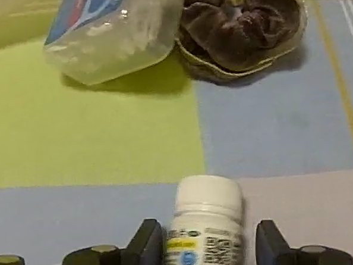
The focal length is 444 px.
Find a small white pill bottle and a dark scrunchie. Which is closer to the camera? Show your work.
Small white pill bottle: at (205, 217), depth ≈ 14.9 cm
Dark scrunchie: at (244, 21), depth ≈ 19.3 cm
Depths: 14.9 < 19.3
Closer to the camera: small white pill bottle
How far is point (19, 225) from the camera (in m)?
0.178
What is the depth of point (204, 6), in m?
0.193
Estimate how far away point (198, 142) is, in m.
0.199
